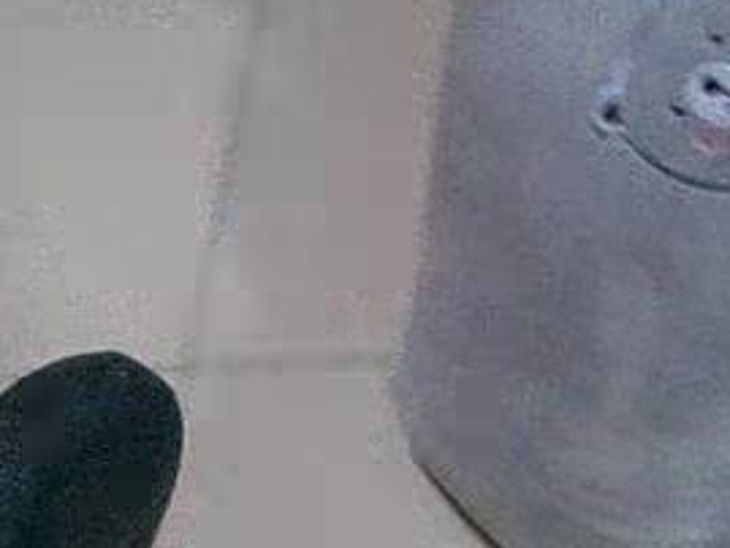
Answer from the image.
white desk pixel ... not in view
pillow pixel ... column 685, row 174
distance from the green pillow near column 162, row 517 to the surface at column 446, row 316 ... not in this picture
